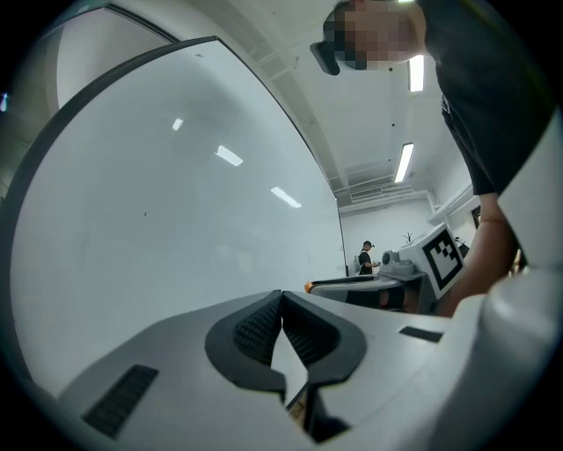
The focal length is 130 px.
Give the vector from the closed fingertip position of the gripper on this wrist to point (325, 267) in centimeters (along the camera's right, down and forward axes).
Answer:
(16.2, 10.9, 37.9)

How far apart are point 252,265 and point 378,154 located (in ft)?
11.477

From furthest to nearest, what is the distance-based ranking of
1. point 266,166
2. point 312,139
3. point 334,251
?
point 312,139
point 334,251
point 266,166

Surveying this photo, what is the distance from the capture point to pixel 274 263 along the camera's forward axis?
0.227m

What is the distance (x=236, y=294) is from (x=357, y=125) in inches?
114.35

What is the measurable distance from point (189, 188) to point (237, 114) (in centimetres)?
19.0

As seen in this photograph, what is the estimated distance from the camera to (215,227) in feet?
0.471

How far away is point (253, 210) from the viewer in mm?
205

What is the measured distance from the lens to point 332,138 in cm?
214.7

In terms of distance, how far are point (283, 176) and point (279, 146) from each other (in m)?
0.093

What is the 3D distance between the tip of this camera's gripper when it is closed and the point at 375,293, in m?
0.099

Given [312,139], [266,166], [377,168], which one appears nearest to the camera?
[266,166]

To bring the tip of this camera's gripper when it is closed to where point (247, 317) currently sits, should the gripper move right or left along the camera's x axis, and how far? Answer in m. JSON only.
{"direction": "left", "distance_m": 0.027}

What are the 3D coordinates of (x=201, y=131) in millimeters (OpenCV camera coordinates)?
(-105, -123, 137)

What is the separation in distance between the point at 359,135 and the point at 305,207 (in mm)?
2708

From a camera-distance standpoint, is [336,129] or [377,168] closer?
[336,129]

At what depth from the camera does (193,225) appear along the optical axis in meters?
0.122

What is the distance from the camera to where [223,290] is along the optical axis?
13.6 cm

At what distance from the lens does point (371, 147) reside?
222.2cm

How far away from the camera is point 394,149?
213.9cm

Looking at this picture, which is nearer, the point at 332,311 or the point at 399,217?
the point at 332,311

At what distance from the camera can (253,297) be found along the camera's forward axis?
0.296ft

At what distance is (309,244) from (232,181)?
0.280 meters

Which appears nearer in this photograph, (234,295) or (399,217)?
(234,295)

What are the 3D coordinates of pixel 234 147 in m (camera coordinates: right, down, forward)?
(-0.074, -0.124, 0.187)

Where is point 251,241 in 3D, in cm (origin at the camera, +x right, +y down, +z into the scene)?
(-4.4, 2.4, 18.9)

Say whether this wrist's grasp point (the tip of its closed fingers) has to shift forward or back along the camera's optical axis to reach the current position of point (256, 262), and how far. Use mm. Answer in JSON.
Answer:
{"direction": "forward", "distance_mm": 80}
